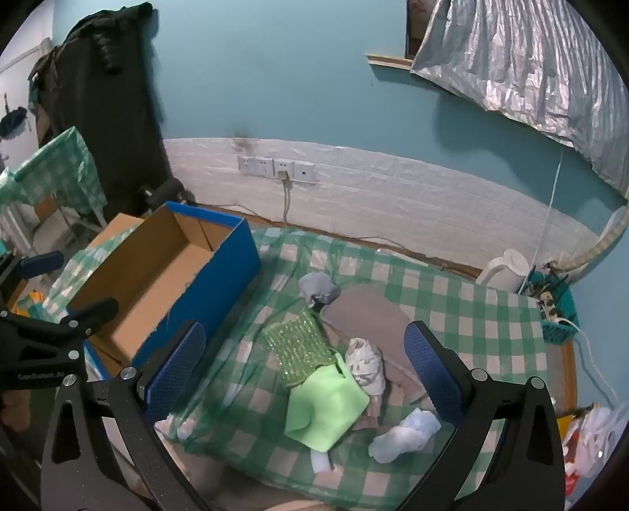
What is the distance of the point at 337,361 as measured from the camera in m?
0.29

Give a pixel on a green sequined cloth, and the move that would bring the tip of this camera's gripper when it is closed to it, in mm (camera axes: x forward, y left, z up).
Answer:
[299,346], offset (191, 8, -91)

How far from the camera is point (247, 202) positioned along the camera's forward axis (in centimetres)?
109.2

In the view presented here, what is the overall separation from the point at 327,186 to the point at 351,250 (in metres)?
0.49

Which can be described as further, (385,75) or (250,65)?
(250,65)

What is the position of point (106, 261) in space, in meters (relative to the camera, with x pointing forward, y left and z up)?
(0.334, 0.360, -0.013)

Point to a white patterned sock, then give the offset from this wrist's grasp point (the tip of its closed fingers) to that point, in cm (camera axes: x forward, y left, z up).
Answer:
(366, 366), offset (13.3, -7.2, -9.7)

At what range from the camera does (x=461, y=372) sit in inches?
2.53

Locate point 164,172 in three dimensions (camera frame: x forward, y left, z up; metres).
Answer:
(1.096, 0.756, 0.443)

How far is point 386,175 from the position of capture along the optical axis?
0.76m

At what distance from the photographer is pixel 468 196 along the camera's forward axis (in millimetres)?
667

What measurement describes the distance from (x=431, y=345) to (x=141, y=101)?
1321mm

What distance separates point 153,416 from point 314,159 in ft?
2.83

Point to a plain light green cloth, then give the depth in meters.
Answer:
[326,409], 0.241 meters

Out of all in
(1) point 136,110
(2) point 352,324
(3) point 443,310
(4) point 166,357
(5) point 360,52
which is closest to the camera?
(4) point 166,357

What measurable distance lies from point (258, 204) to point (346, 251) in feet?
2.39

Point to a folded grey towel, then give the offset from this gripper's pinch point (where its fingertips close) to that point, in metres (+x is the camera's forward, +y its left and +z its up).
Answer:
(366, 311), offset (0.221, -0.091, -0.048)

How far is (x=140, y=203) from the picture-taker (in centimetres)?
101.4

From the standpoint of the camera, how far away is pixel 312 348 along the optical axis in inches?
12.18

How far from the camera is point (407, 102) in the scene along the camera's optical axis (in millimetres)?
558

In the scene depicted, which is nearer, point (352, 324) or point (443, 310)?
point (352, 324)
